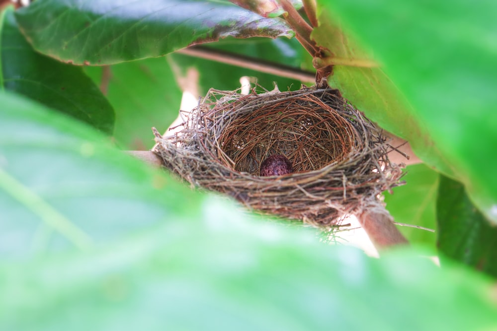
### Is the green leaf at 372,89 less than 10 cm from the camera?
nope

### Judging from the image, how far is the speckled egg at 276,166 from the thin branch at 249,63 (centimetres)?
Approximately 5.9 cm.

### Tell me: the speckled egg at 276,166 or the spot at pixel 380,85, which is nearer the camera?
the spot at pixel 380,85

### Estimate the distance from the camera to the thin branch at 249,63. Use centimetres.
28.8 cm from the camera.

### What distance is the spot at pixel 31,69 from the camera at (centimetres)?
Depth: 27.0 cm.

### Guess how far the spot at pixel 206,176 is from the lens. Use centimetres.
Roughly 23.8 cm.

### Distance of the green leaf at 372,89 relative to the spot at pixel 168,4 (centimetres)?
roughly 10.1 cm

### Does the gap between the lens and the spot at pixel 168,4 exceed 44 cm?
nope

